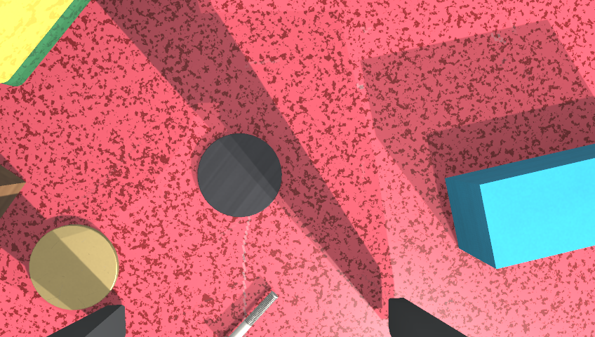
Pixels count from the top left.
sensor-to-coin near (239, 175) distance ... 13.2 centimetres
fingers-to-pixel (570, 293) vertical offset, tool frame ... up by 0.4 centimetres
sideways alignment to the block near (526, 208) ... right by 7.2 centimetres
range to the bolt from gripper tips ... 0.2 centimetres
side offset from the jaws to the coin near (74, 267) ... left by 5.5 centimetres
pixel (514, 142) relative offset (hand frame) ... right by 8.1 centimetres, then up by 5.3 centimetres, then forward by 0.6 centimetres
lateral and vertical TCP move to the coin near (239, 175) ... left by 0.5 centimetres, then up by 4.4 centimetres
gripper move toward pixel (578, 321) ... right by 10.4 centimetres, then down by 0.5 centimetres, then forward by 0.5 centimetres
